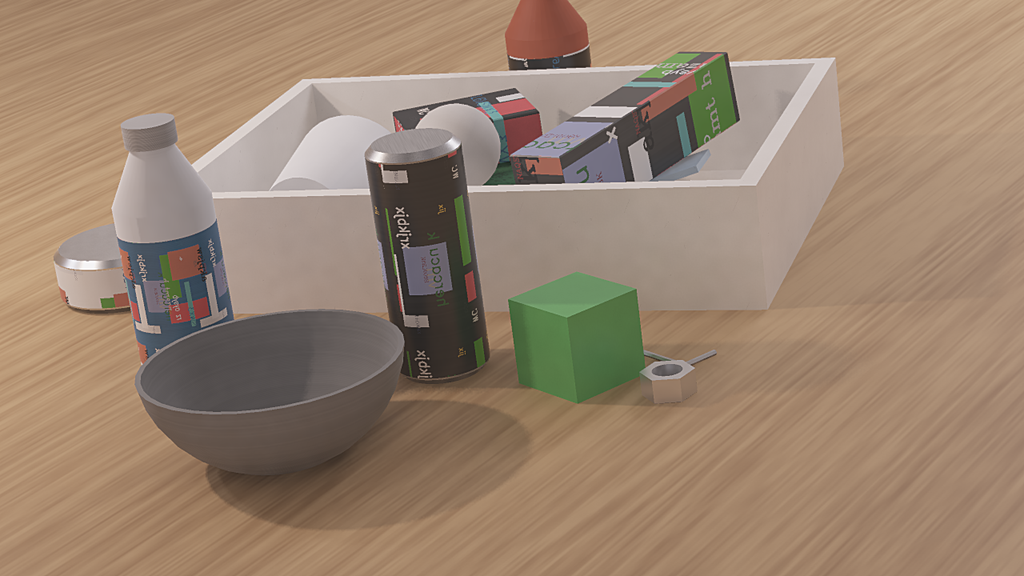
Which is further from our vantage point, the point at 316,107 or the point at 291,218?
the point at 316,107

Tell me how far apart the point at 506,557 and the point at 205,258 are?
1.041ft

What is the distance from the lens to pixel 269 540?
3.801 ft

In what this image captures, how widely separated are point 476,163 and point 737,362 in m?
0.264

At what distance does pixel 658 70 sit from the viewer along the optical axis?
1.526 meters

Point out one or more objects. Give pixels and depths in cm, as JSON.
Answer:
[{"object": "nut", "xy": [668, 382], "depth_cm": 125.1}, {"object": "can", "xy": [428, 253], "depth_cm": 129.1}]

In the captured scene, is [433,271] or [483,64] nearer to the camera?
[433,271]

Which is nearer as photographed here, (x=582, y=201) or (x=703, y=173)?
(x=582, y=201)

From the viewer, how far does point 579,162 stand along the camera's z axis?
4.663 ft

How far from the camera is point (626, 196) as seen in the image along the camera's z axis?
1365 millimetres

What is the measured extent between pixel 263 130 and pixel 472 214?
0.832ft

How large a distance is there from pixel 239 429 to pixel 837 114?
55.6cm

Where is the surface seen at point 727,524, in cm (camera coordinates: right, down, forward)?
(10.0, 11.0, 111.3)

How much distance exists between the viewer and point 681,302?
137.9cm

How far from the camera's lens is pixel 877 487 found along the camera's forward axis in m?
1.130

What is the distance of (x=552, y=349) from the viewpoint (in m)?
1.273

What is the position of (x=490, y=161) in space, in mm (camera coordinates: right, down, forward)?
(-14, -79, 1490)

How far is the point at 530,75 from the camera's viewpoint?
5.333 ft
